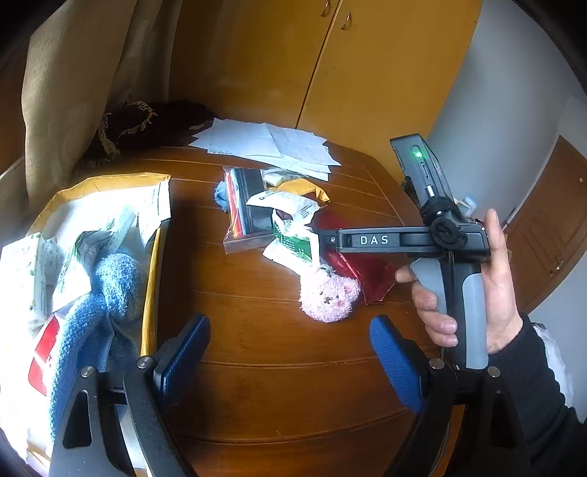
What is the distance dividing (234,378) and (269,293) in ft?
0.293

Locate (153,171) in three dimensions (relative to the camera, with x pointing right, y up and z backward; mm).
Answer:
(-220, 132, -302)

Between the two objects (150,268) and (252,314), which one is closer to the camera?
(150,268)

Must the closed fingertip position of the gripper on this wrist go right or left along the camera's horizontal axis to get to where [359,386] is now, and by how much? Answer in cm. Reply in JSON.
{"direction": "right", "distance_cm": 6.4}

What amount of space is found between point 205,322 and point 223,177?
0.946ft

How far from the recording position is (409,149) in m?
0.152

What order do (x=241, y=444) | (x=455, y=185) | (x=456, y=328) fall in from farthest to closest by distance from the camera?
(x=455, y=185)
(x=456, y=328)
(x=241, y=444)

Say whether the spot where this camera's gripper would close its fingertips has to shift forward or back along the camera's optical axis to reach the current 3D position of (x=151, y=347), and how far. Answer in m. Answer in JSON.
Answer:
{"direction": "back", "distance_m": 0.022}

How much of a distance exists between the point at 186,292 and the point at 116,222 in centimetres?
9.4

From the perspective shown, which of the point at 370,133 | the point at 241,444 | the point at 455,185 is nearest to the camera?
the point at 241,444

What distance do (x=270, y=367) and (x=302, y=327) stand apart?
0.050 metres

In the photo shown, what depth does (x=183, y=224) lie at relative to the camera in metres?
0.244

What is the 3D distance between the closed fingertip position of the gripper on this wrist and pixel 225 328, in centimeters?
7.8

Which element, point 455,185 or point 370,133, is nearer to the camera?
point 370,133

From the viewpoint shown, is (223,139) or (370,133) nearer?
(223,139)

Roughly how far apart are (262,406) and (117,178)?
28.4 centimetres

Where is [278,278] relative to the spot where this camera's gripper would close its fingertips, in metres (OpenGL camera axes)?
(-0.011, 0.008, -0.100)

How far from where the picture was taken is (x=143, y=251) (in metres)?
0.184

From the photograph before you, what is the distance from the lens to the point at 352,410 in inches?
6.05

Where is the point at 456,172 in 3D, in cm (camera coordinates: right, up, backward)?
(128.4, 61.3, -129.0)

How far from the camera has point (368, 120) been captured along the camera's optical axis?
57.6 cm

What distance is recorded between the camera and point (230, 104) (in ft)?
1.699

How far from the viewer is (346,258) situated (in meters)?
0.239

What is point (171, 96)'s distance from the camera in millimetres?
462

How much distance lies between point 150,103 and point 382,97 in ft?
2.195

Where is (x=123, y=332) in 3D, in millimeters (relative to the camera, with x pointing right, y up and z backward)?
(-108, -52, -111)

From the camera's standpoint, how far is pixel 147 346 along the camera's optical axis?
4.08 inches
